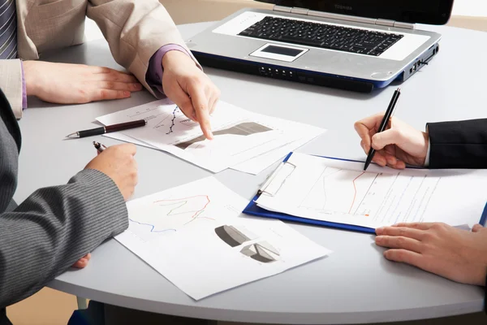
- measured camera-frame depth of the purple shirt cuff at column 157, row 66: 148.8 centimetres
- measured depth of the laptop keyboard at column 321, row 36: 160.3 centimetres
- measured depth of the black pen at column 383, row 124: 125.1 centimetres
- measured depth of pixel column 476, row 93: 144.7 centimetres
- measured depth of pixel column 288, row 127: 135.7 centimetres
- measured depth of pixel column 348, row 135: 133.4 centimetres
